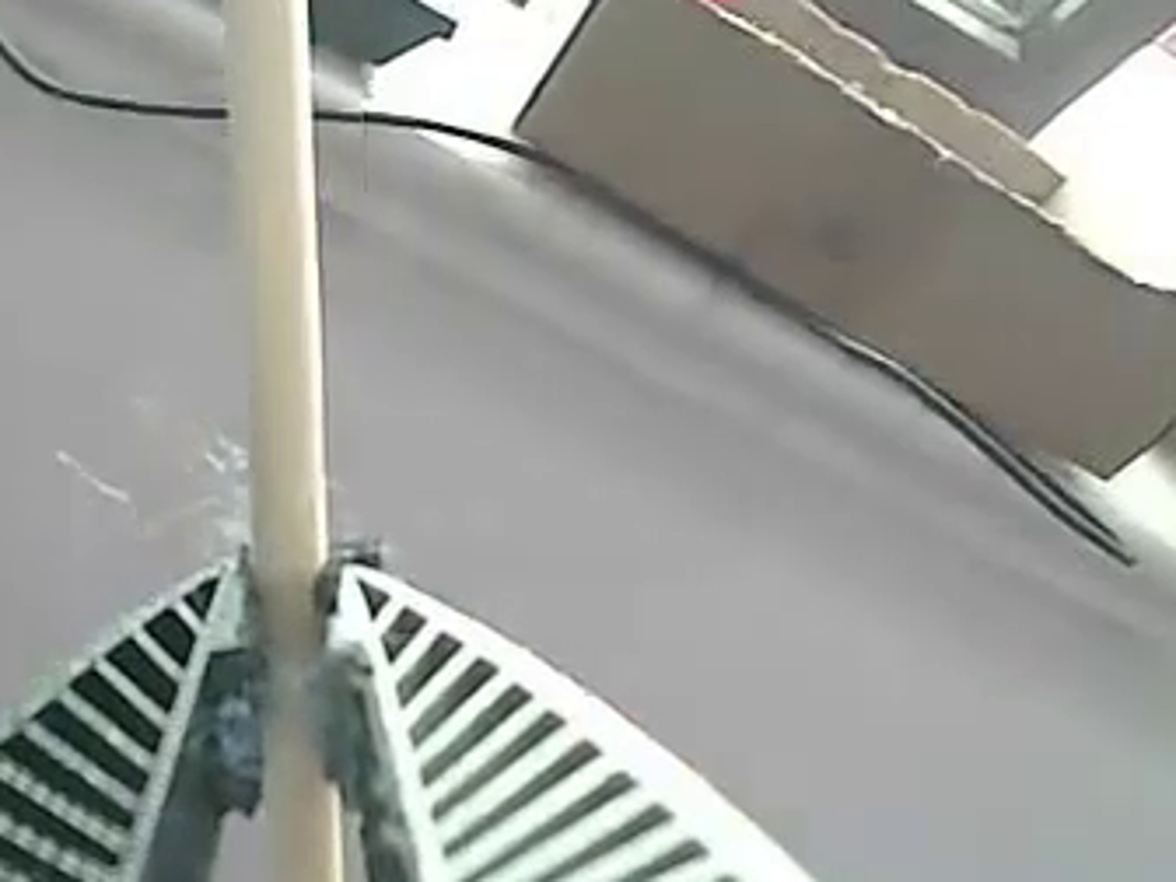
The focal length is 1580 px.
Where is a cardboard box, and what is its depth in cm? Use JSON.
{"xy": [768, 159], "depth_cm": 37.3}
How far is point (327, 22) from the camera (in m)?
0.373
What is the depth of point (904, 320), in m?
0.390
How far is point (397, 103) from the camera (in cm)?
37.2
